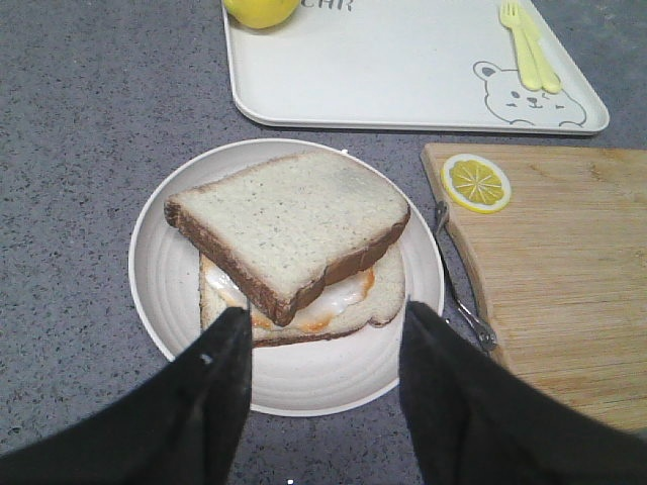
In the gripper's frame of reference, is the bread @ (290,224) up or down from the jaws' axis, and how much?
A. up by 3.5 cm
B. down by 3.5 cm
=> B. down by 3.5 cm
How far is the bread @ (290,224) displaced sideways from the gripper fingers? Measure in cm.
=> left by 1.7 cm
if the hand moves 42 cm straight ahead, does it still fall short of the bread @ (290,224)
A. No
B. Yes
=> A. No
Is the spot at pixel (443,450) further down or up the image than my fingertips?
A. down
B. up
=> A. down
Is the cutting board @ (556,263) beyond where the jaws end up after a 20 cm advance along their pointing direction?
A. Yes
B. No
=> A. Yes
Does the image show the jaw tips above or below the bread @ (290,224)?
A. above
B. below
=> B. below
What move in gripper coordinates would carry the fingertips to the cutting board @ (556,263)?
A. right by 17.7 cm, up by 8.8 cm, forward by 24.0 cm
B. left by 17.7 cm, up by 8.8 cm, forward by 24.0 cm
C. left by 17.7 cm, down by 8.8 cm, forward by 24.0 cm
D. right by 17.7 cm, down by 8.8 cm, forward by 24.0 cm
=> D. right by 17.7 cm, down by 8.8 cm, forward by 24.0 cm
